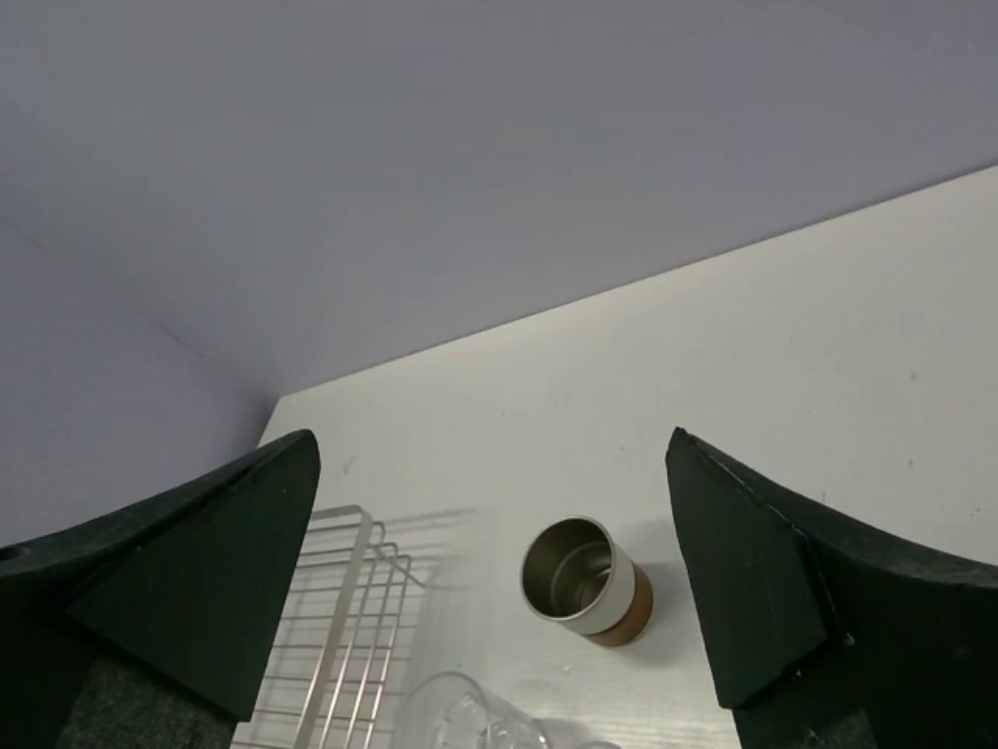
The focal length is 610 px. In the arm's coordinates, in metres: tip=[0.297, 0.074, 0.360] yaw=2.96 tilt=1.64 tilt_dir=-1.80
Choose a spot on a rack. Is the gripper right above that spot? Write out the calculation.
Rack: at (336, 624)
Spot straight below the gripper: below the picture
Offset right in the picture ≈ -0.327 m
Offset up in the picture ≈ 0.107 m
Picture right, in the arm's axes = (cos(yaw), sin(yaw)) = (cos(2.96), sin(2.96)) = (-0.984, 0.181)
Picture up, in the arm's axes = (-sin(yaw), cos(yaw)) = (-0.181, -0.984)
Move = offset right · picture right + offset up · picture up = -0.327 · (-0.984, 0.181) + 0.107 · (-0.181, -0.984) = (0.302, -0.164) m
Goal = tip + move = (0.297, 0.074) + (0.302, -0.164) = (0.599, -0.090) m
Length of the move = √(0.302² + (-0.164)²) = 0.344 m
Lined up (within 0.02 m)? 0.344 ≥ 0.02, so no
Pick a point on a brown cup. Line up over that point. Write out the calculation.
Brown cup: at (585, 581)
Spot straight below the gripper: below the picture
Offset right in the picture ≈ -0.146 m
Offset up in the picture ≈ 0.138 m
Picture right, in the arm's axes = (cos(yaw), sin(yaw)) = (cos(2.96), sin(2.96)) = (-0.984, 0.181)
Picture up, in the arm's axes = (-sin(yaw), cos(yaw)) = (-0.181, -0.984)
Move = offset right · picture right + offset up · picture up = -0.146 · (-0.984, 0.181) + 0.138 · (-0.181, -0.984) = (0.119, -0.162) m
Goal = tip + move = (0.297, 0.074) + (0.119, -0.162) = (0.416, -0.088) m
Length of the move = √(0.119² + (-0.162)²) = 0.201 m
Lined up before the move (within 0.02 m)? 0.201 ≥ 0.02, so no
